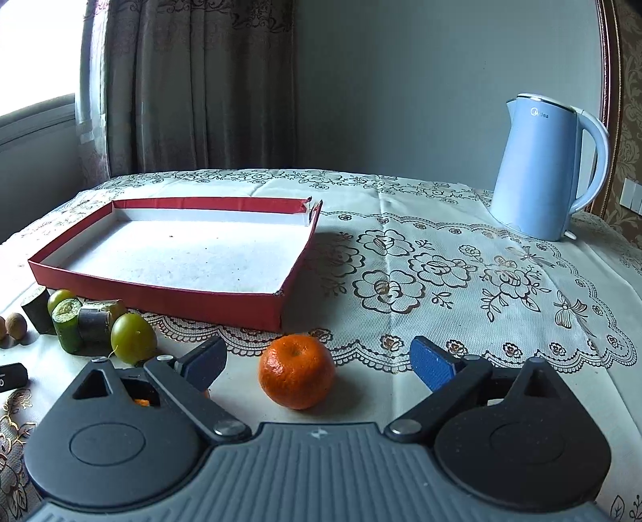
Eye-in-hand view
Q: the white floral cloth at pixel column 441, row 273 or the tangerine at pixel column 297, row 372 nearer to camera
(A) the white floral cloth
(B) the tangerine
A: (B) the tangerine
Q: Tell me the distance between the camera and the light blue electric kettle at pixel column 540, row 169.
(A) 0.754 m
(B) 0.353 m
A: (B) 0.353 m
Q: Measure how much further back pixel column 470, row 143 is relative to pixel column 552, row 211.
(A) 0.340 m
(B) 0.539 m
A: (B) 0.539 m
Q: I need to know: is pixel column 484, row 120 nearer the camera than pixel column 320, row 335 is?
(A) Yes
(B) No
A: (B) No
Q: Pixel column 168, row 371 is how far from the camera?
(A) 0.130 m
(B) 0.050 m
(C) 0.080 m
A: (C) 0.080 m
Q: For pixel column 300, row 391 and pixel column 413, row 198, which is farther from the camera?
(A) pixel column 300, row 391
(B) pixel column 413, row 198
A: (B) pixel column 413, row 198
